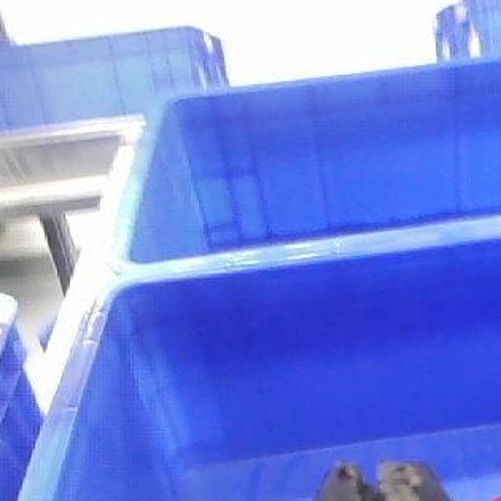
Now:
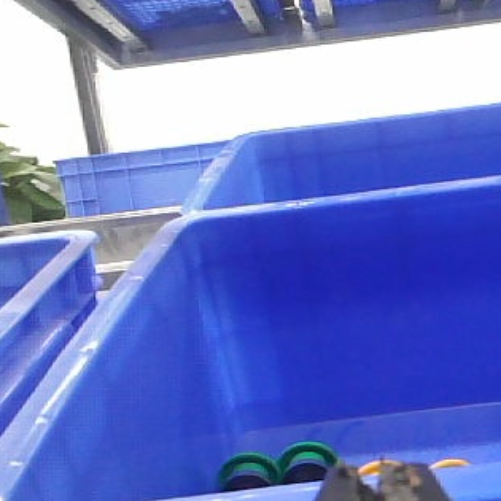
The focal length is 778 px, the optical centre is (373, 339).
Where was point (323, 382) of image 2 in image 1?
[266, 422]
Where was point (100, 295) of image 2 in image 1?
[29, 365]
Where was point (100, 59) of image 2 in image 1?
out of view
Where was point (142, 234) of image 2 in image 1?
[55, 161]
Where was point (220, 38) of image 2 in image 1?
out of view
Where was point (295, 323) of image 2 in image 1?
[235, 374]
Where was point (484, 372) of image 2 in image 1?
[424, 407]
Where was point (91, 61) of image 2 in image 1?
out of view
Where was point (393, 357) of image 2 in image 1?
[335, 398]
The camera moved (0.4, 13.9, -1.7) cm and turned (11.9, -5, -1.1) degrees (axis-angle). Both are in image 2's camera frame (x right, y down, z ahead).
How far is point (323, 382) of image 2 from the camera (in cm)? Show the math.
In image 1: (266, 422)
Lens distortion: small
Without the rotation = (266, 422) rotated by (-11.9, 5, 1.1) degrees = (328, 589)
Parallax in y = 589 - 382 = 207 px
Pixels from centre = 589 - 339 = 250 px
Depth = (focal length · move down - pixels from centre · move ahead) / parallax = (778 · 13.9 - 250 · (-1.7)) / 207 = (10814.2 - (-425)) / 207 = 11239.2 / 207 = 54.3 cm
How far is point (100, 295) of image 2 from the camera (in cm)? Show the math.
In image 1: (29, 365)
Lens distortion: small
Without the rotation = (29, 365) rotated by (-11.9, 5, 1.1) degrees = (97, 521)
Parallax in y = 521 - 295 = 226 px
Pixels from centre = 521 - 339 = 182 px
Depth = (focal length · move down - pixels from centre · move ahead) / parallax = (778 · 13.9 - 182 · (-1.7)) / 226 = (10814.2 - (-309.4)) / 226 = 11123.6 / 226 = 49.2 cm
